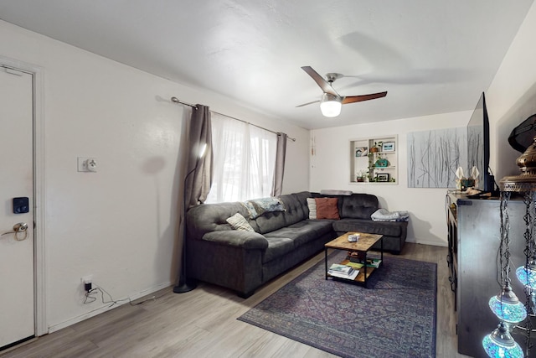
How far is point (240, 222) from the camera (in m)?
3.20
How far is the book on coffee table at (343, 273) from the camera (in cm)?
294.1
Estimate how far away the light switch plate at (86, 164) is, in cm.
227.1
